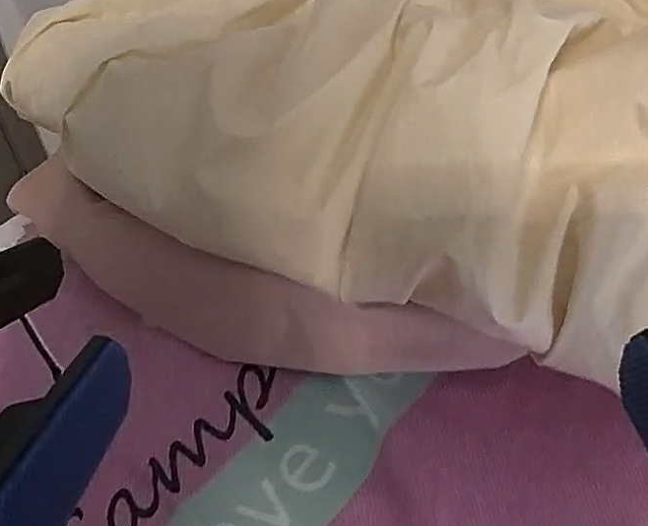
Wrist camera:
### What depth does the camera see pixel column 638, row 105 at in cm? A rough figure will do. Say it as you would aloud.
Eighteen centimetres

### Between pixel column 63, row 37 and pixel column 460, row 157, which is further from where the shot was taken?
Pixel column 63, row 37

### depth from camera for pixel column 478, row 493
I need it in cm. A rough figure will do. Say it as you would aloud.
Twenty-one centimetres

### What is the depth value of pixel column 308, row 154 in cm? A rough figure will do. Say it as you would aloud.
Twenty-four centimetres

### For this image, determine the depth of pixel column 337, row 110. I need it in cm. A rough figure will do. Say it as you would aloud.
Twenty-three centimetres

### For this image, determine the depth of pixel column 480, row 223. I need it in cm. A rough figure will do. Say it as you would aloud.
Nineteen centimetres

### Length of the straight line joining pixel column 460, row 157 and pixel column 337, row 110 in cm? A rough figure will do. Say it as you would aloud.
Six centimetres

